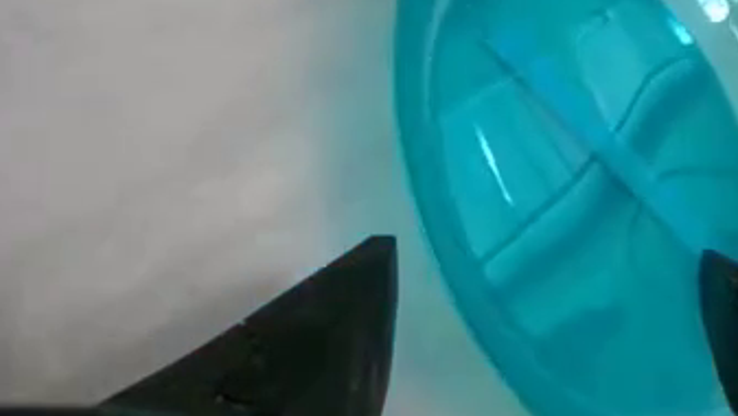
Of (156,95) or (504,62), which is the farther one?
(504,62)

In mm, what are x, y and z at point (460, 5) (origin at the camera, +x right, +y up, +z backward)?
(23, 50, -169)

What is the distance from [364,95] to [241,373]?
9.3 cm

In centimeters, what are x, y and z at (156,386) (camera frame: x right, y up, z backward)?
(-1.8, -1.6, -6.7)

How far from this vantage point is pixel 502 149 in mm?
164

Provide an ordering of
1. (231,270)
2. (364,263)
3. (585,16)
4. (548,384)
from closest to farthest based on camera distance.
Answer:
(364,263)
(231,270)
(548,384)
(585,16)

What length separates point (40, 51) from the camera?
124mm

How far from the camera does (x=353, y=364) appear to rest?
85mm

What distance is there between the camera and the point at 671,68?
0.20 metres

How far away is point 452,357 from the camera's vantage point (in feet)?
0.48

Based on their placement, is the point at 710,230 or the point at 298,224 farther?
the point at 710,230

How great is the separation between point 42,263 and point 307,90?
5.7 centimetres

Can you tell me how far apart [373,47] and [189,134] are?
4.6 cm

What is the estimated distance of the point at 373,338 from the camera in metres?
0.09

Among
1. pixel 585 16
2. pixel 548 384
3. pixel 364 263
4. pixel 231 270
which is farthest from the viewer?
pixel 585 16

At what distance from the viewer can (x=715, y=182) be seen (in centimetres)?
19.6

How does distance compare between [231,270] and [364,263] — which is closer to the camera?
[364,263]

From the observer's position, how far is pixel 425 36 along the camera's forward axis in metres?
0.16

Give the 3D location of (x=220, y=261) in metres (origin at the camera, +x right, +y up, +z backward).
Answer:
(-0.025, -0.009, -0.130)

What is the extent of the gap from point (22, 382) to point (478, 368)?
0.267ft

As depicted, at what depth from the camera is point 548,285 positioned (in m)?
0.16

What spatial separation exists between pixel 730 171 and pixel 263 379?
18.0 cm
